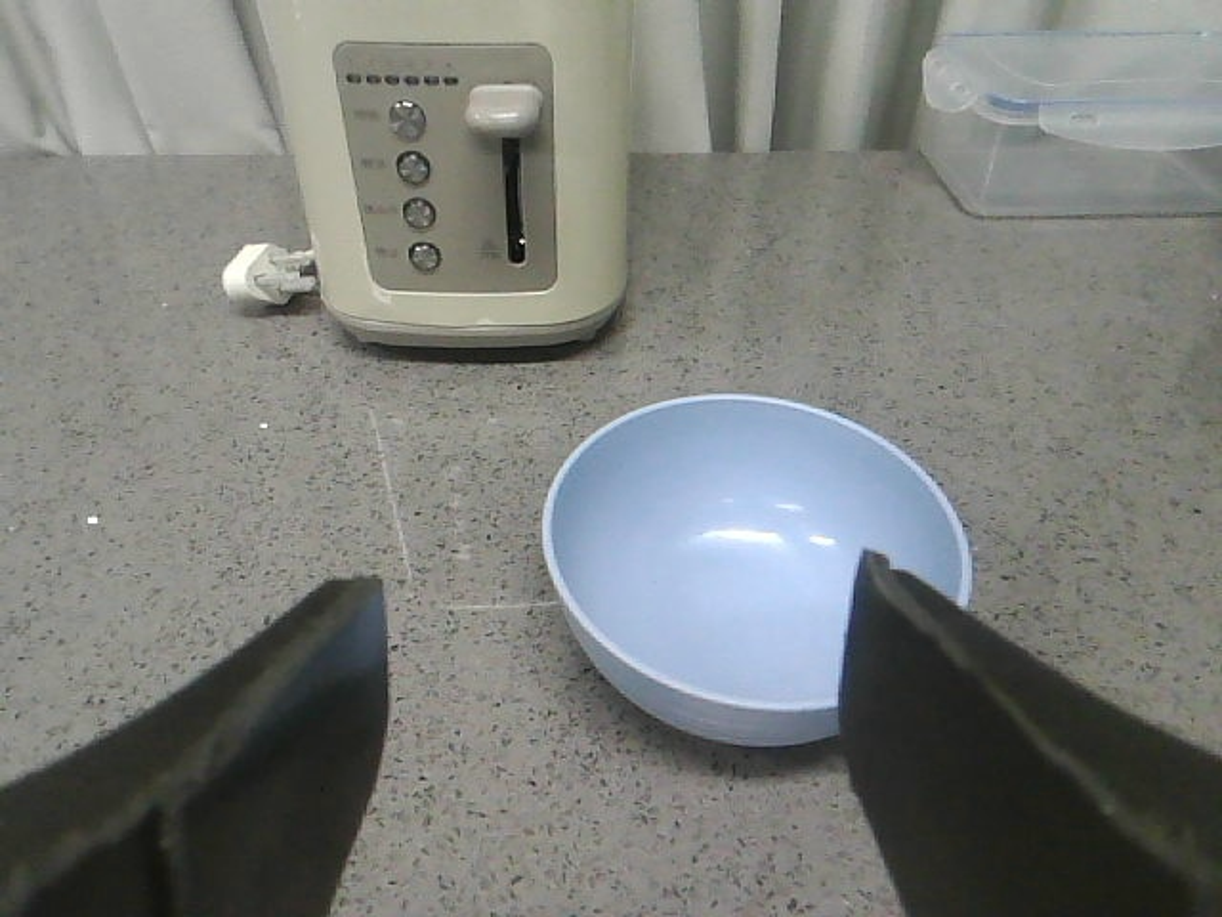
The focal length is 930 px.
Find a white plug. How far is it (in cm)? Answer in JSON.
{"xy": [264, 276], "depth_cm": 47.4}
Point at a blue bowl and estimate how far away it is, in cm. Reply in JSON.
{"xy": [711, 520], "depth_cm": 35.8}
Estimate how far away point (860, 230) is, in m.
0.569
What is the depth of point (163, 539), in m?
0.366
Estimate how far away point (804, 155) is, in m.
0.653
